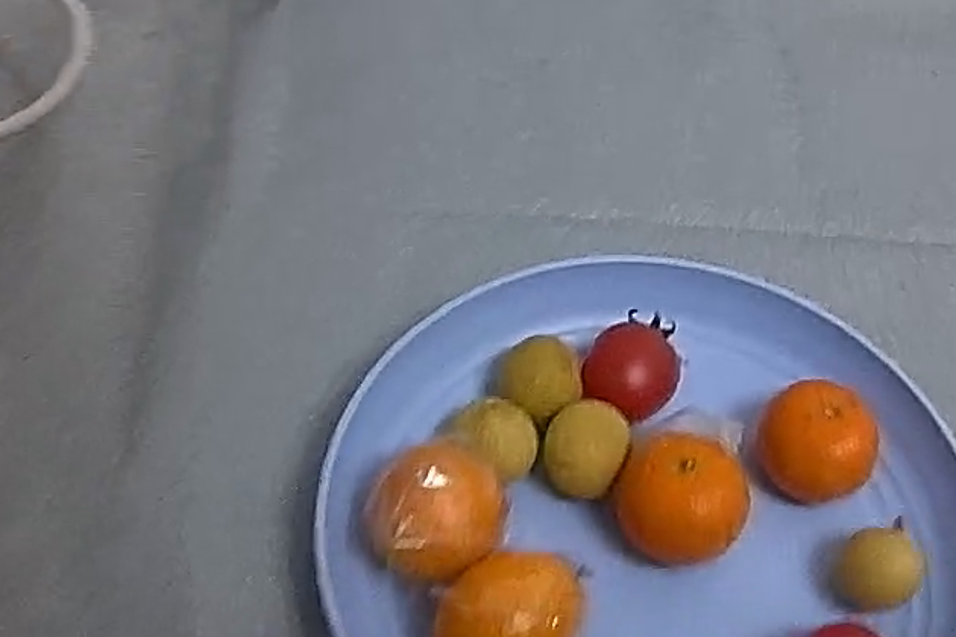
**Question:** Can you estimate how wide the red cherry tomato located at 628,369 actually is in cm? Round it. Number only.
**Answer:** 3

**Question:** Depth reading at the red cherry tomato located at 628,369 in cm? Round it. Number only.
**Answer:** 34

